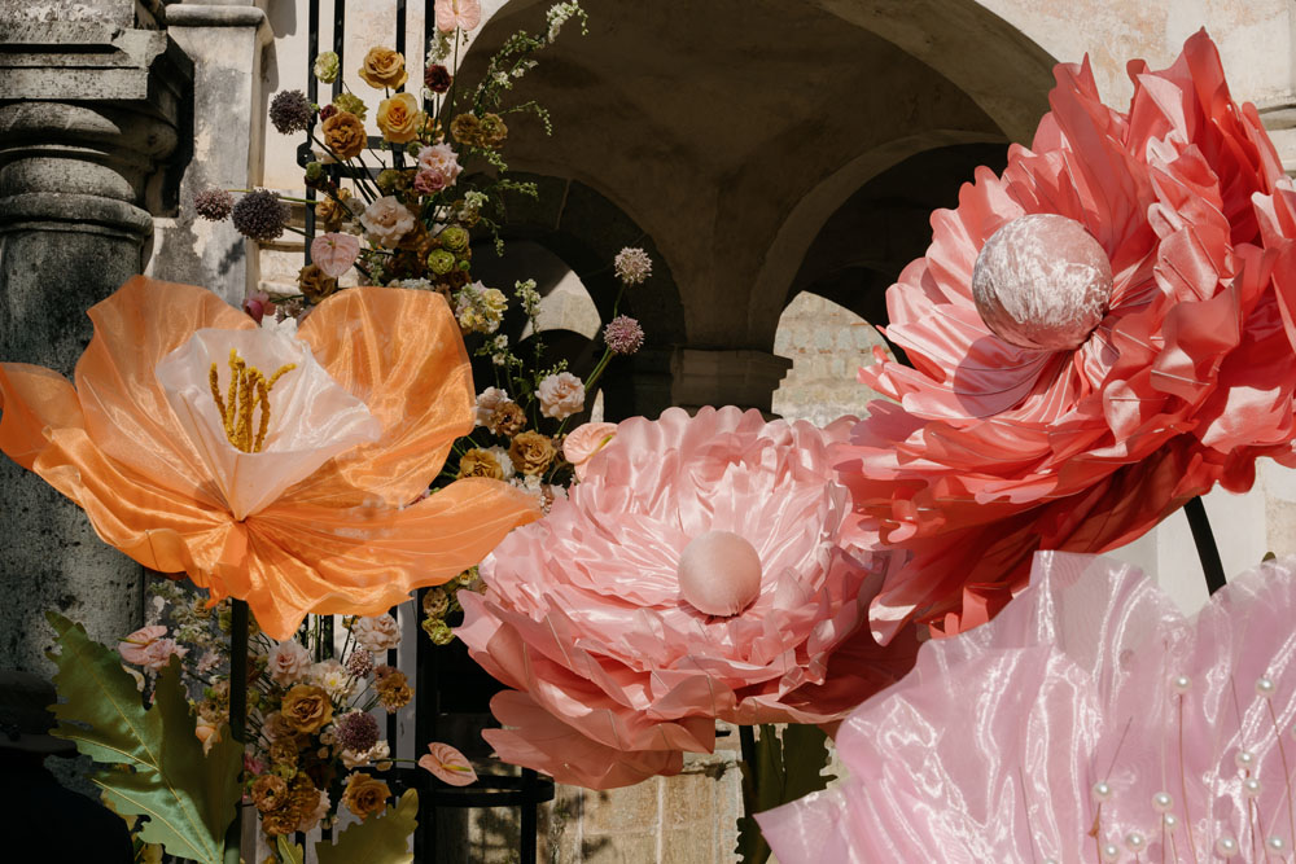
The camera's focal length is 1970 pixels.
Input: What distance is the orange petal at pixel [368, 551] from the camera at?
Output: 259 cm
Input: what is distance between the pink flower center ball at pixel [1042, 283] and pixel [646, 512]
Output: 89 cm
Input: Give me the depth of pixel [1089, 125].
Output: 211 cm
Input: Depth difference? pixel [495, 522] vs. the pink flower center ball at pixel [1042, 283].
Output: 64 cm
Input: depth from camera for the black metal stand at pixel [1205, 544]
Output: 212 cm
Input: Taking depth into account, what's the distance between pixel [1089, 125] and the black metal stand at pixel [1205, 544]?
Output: 47 cm
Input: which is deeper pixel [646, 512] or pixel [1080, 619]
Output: pixel [646, 512]
